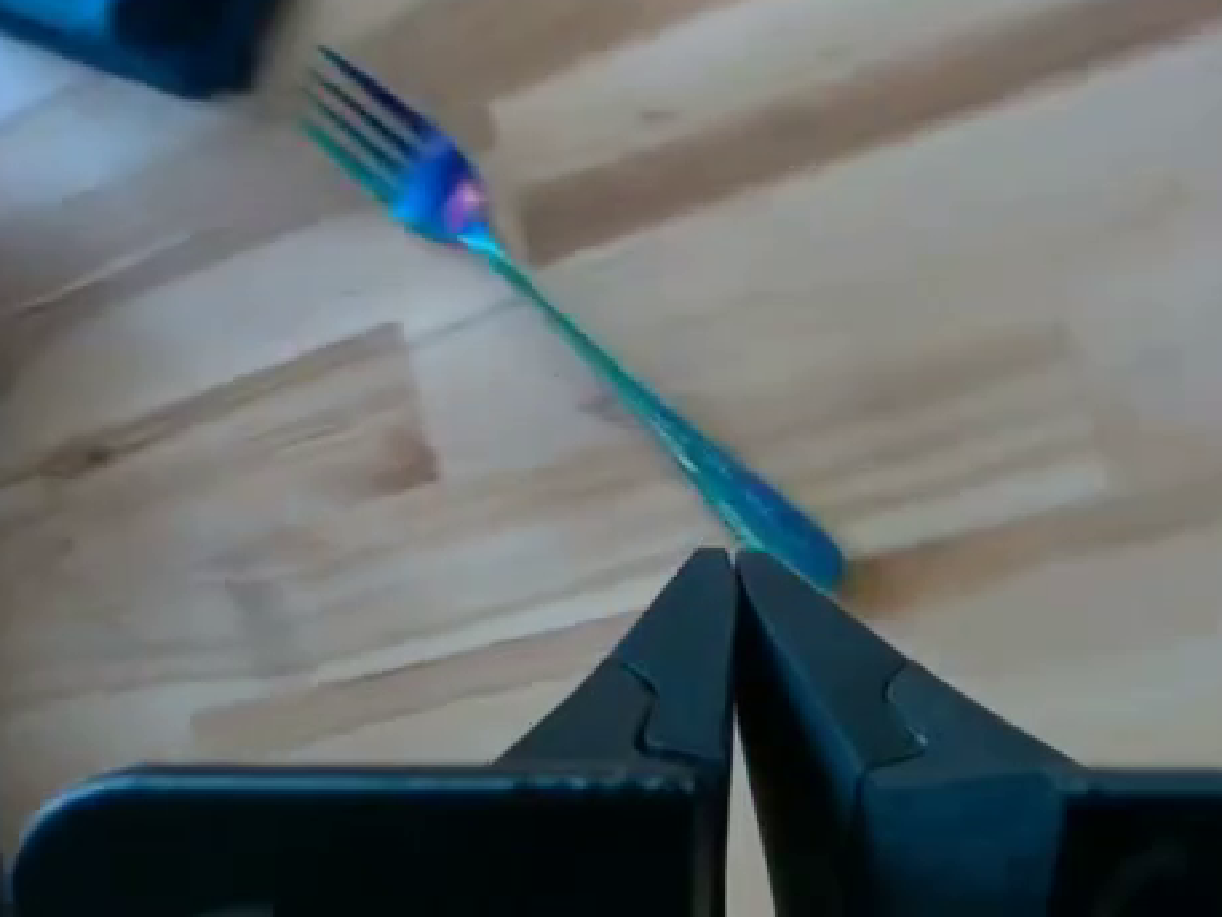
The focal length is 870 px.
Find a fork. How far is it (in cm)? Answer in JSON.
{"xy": [383, 143], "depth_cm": 22.9}
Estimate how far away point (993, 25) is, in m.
0.189
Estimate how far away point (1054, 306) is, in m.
0.189
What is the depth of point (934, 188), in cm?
19.4
